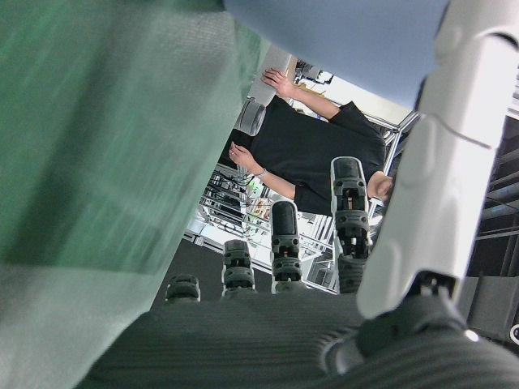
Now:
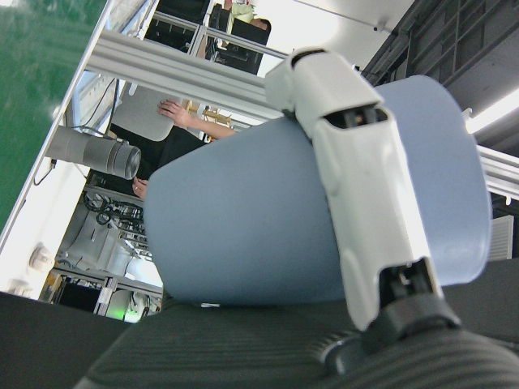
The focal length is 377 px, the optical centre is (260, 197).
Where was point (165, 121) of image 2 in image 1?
[268, 90]
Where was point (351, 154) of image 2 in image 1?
moved
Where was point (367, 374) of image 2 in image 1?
on the gripper
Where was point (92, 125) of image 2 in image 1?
hidden
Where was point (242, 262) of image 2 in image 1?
out of view
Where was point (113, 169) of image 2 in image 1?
[240, 125]
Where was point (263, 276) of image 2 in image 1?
out of view
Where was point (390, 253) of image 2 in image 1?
moved
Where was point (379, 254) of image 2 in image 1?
moved
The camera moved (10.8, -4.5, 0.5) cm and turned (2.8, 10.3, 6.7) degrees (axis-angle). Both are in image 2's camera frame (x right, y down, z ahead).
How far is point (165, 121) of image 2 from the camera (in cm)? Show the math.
Match in image 1: (268, 90)
Lens distortion: small
Without the rotation = (268, 90) rotated by (-2.8, -10.3, -6.7) degrees = (189, 112)
Disparity in x = 189 - 165 = 24 px
Pixels from centre = 189 - 260 = -71 px
Depth = (focal length × move right - pixels from centre × move ahead) / disparity = (377 × 10.8 - (-71) × 0.5) / 24 = (4071.6 - (-35.5)) / 24 = 4107.1 / 24 = 171.1 cm
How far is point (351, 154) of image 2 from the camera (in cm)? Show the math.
Match in image 1: it moved, so can't triangulate
Depth ≈ 7.9 cm
